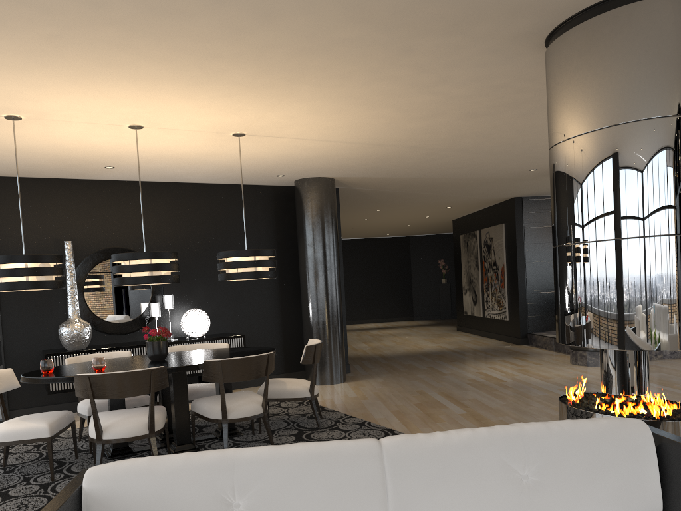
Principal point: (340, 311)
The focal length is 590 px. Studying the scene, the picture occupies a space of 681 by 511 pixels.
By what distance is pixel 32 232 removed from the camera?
668 centimetres

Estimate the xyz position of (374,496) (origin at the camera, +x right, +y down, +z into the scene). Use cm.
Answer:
(11, 60, 190)

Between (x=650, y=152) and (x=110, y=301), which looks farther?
(x=110, y=301)

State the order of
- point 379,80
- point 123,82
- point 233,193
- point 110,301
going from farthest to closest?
point 233,193
point 110,301
point 379,80
point 123,82

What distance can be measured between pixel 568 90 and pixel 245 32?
1829 mm

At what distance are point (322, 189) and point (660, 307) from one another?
208 inches

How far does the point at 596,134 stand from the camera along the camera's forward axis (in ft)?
10.3

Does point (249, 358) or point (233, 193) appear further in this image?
point (233, 193)

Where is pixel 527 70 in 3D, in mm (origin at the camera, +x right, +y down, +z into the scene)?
(1299, -1677, 4088)

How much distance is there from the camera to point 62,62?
3491mm

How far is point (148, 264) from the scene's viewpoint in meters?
4.71

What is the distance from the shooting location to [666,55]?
9.64 ft

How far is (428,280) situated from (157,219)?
12.6 metres

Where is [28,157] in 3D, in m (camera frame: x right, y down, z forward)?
(-3.05, -1.51, 5.74)

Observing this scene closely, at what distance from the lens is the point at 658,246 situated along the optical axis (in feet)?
9.84

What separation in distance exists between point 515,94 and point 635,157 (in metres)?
1.83

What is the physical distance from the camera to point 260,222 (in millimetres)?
8007

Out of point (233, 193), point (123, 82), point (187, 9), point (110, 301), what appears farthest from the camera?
point (233, 193)

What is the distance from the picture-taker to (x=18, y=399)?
6634 mm

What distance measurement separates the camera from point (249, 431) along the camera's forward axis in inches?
214

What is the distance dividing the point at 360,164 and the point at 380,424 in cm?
320

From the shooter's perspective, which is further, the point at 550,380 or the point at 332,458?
the point at 550,380

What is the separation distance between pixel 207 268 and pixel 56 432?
3605 millimetres
